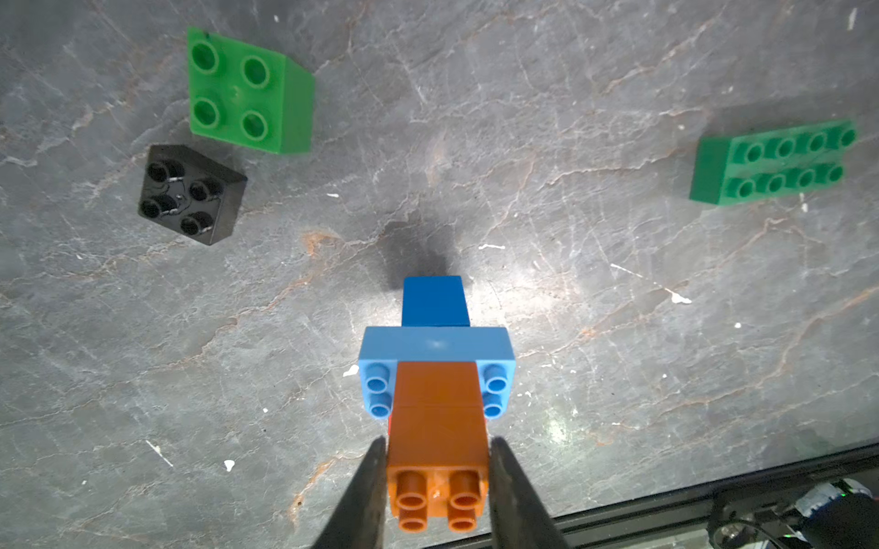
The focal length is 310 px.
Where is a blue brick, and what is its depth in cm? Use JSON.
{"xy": [435, 302], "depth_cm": 15.0}
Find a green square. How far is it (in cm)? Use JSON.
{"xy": [247, 90], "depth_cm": 10.9}
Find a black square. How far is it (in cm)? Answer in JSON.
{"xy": [190, 195], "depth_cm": 13.4}
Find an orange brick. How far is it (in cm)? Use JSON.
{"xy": [437, 417], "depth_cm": 10.2}
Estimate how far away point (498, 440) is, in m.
0.09
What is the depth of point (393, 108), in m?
0.15
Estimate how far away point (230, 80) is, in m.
0.11
